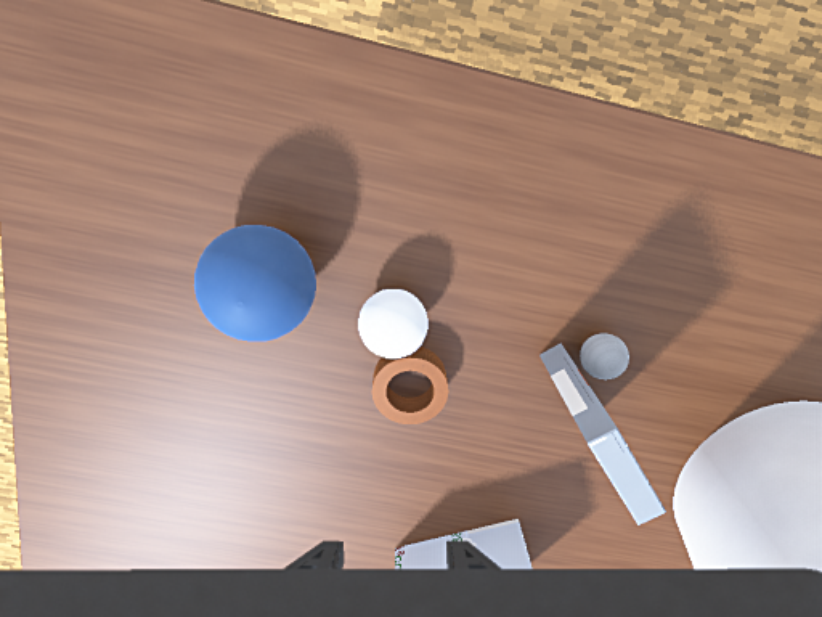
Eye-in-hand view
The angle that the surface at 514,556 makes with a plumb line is 0°.
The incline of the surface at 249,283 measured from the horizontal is 21°.
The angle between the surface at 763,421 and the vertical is 11°.
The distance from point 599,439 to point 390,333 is 12 cm.
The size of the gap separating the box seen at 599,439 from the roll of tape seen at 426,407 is 6 cm.
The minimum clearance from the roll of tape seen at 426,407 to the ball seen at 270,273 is 6 cm.
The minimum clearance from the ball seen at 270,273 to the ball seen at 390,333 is 3 cm.
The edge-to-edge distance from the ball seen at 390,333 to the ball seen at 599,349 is 10 cm.
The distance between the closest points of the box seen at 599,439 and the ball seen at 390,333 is 8 cm.
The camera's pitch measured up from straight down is 22°.
